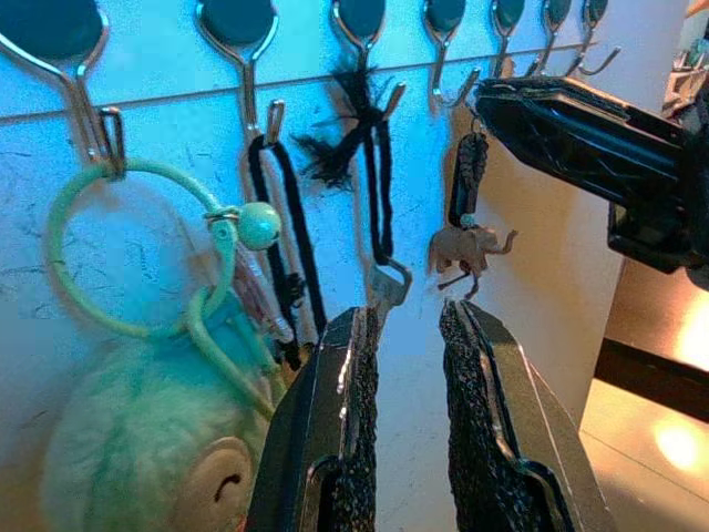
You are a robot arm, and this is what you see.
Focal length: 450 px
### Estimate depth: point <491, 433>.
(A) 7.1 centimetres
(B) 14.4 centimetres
A

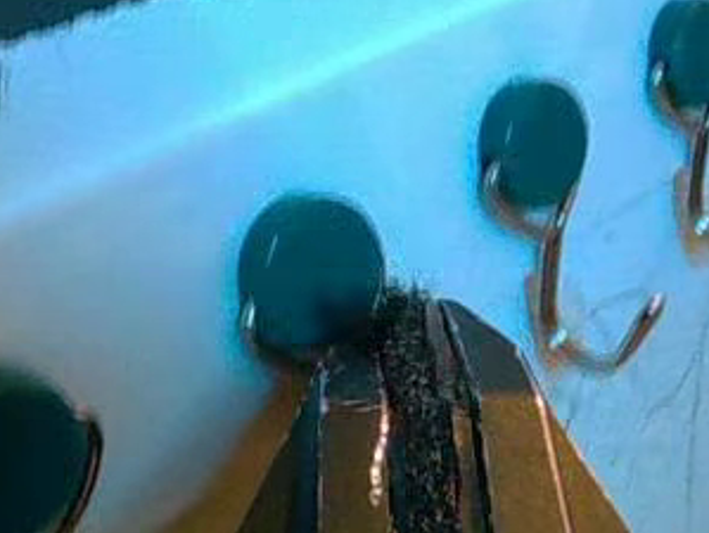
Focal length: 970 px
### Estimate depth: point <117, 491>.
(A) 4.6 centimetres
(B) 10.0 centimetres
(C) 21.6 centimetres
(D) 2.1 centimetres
B

